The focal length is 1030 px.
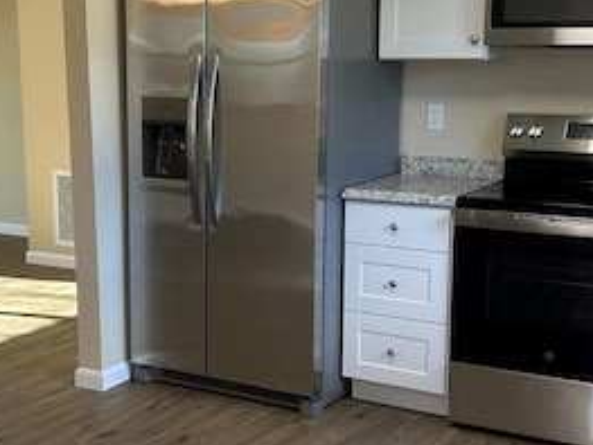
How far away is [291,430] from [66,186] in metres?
3.30

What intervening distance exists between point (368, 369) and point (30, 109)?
3.56 m

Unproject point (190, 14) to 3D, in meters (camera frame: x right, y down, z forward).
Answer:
(-0.42, -0.82, 4.07)

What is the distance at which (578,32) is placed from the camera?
12.4 ft

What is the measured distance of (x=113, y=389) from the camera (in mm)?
4379

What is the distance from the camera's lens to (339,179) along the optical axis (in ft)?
13.3

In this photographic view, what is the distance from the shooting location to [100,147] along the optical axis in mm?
4237

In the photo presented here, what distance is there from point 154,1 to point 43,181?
2.94 m

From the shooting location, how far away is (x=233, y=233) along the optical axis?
13.6 ft

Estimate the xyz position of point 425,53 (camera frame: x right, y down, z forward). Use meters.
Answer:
(0.51, -0.67, 4.14)

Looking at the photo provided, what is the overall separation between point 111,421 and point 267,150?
123 cm

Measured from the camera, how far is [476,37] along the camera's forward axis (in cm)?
401

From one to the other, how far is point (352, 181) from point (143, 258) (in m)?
0.97

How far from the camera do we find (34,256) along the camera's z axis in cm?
693

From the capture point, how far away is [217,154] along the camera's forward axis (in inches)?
161

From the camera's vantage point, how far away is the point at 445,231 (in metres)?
3.91

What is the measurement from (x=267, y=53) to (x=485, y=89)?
101 centimetres

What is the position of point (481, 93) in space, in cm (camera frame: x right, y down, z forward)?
(77, -54, 438)
